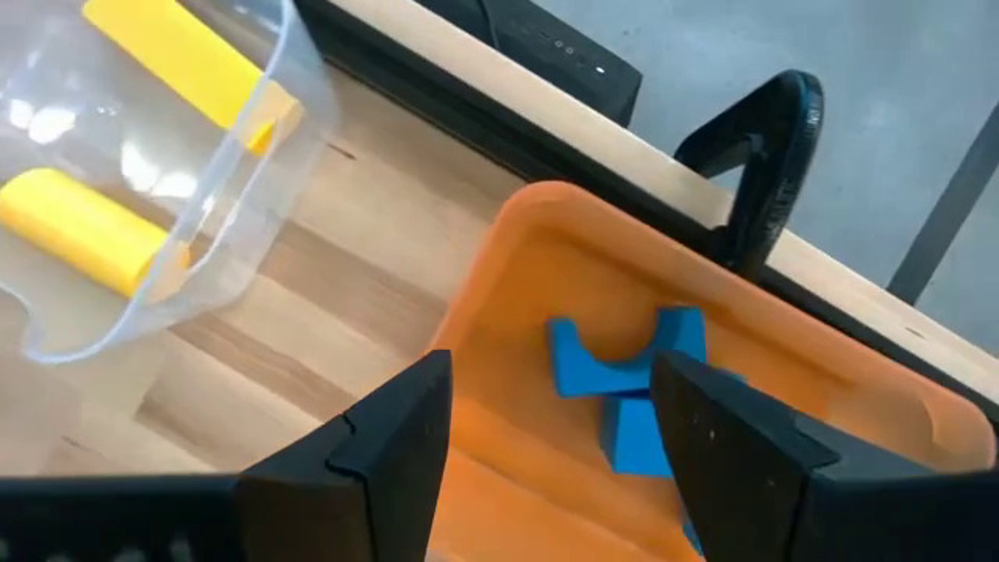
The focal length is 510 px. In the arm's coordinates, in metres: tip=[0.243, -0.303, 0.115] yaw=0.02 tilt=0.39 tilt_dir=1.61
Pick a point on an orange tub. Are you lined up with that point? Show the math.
Orange tub: at (515, 389)
Where the gripper would land: (533, 331)
Offset right in the picture ≈ -0.008 m
Offset up in the picture ≈ -0.027 m
Picture right, in the arm's axes = (cos(yaw), sin(yaw)) = (cos(0.02), sin(0.02)) = (1.000, 0.020)
Picture up, in the arm's axes = (-sin(yaw), cos(yaw)) = (-0.020, 1.000)
Move = offset right * picture right + offset up * picture up = -0.008 * (1.000, 0.020) + (-0.027) * (-0.020, 1.000) = (-0.007, -0.027) m
Target = tip + move = (0.243, -0.303) + (-0.007, -0.027) = (0.236, -0.330) m
Distance to move = sqrt((-0.007)^2 + (-0.027)^2) = 0.028 m
Lined up (within 0.02 m)? 0.028 >= 0.02, so no
